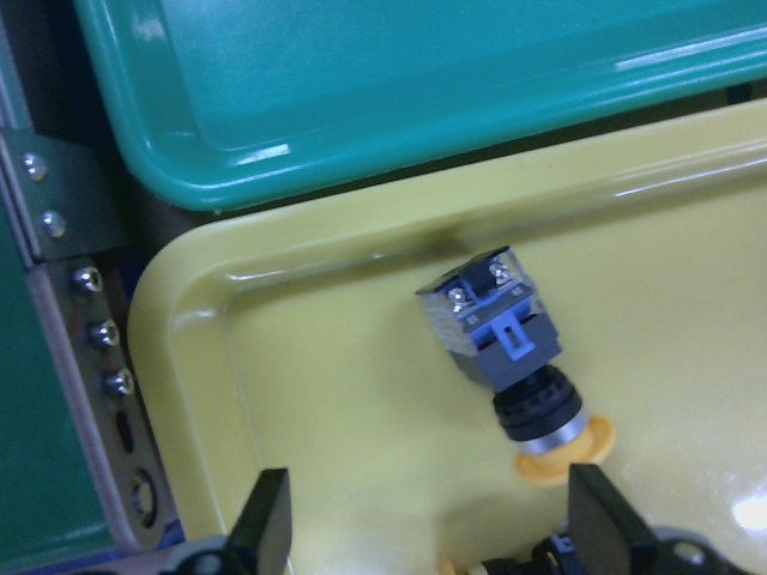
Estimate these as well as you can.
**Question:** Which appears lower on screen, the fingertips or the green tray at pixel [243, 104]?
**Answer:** The fingertips.

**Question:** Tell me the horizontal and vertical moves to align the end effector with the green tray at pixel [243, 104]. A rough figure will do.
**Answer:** Left: 63 mm / up: 118 mm.

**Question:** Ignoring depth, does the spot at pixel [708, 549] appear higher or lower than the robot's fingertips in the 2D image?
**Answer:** Lower.

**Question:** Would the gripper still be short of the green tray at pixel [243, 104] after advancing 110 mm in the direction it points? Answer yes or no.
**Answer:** No.

